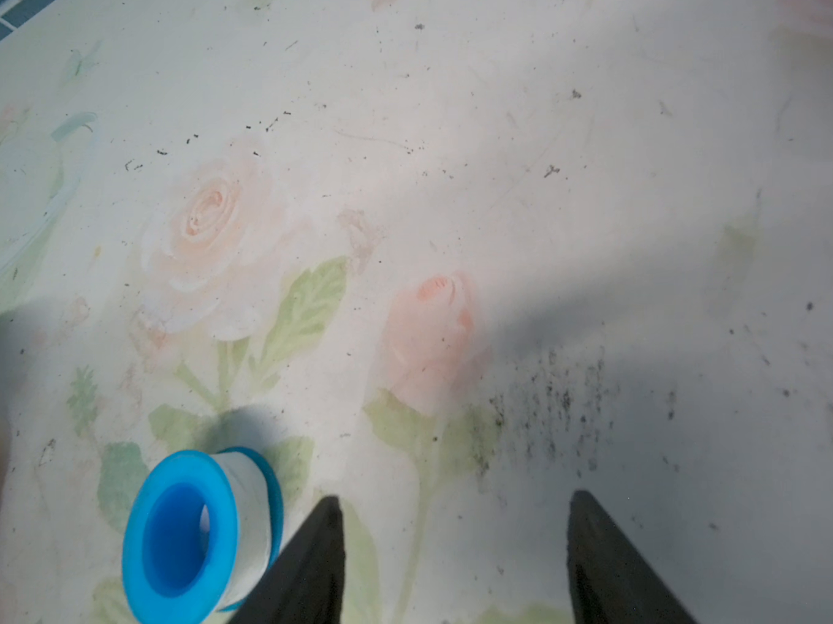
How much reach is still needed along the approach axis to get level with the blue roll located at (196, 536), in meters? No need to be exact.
0.04 meters
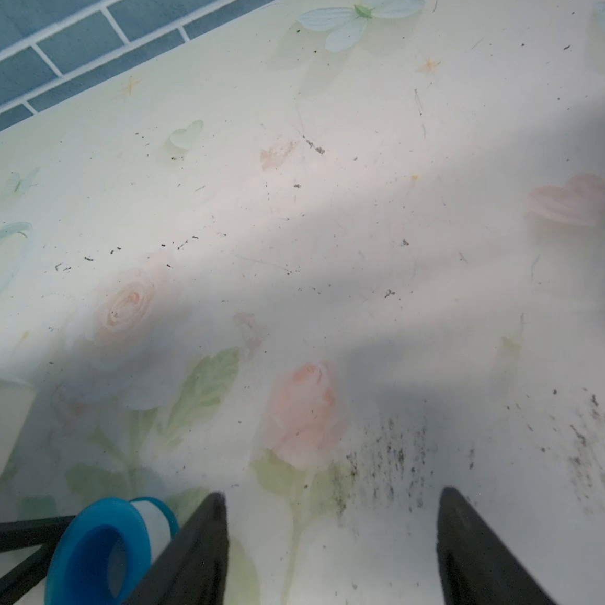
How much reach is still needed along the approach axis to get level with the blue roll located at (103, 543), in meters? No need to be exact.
0.04 meters
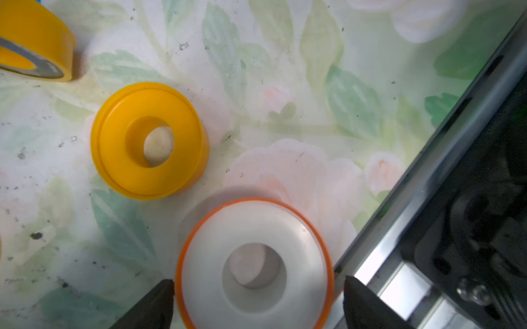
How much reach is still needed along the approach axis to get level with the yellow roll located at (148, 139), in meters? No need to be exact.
0.05 meters
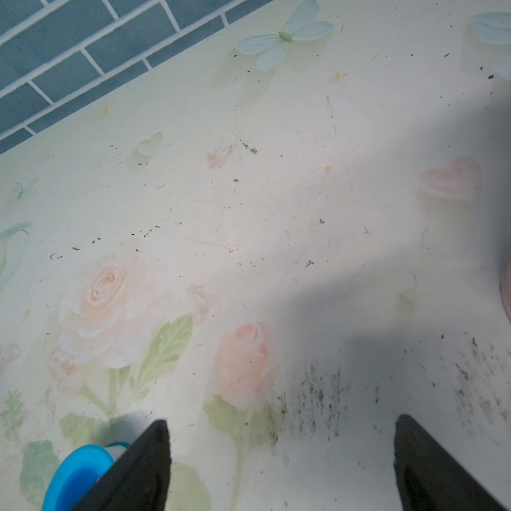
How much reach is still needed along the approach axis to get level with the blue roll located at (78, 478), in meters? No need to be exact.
0.04 meters
